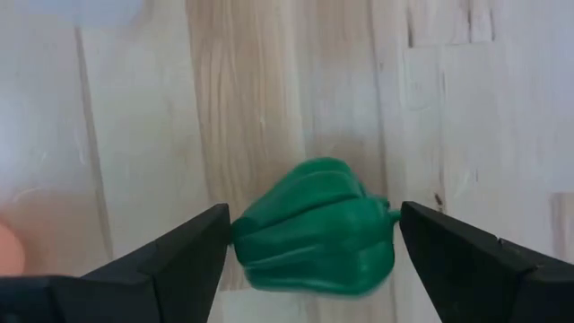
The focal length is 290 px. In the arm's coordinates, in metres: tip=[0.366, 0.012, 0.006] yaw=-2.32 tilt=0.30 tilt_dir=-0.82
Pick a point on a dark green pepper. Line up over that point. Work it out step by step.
Dark green pepper: pixel (313, 223)
Going straight down, the gripper lands at: (316, 213)
Gap right in the image ≈ -0.003 m
Gap up in the image ≈ 0.000 m
Image right, in the arm's axes = (cos(yaw), sin(yaw)) = (cos(-2.32), sin(-2.32)) = (-0.681, -0.732)
Image up, in the arm's axes = (-sin(yaw), cos(yaw)) = (0.732, -0.681)
Move = gap right * image right + gap up * image up = -0.003 * (-0.681, -0.732) + 0.000 * (0.732, -0.681) = (0.002, 0.002) m
New position = tip + move = (0.366, 0.012) + (0.002, 0.002) = (0.368, 0.014) m
Length of the move = sqrt(0.002^2 + 0.002^2) = 0.003 m
Lined up to begin with (within 0.02 m)? 0.003 < 0.02, so yes
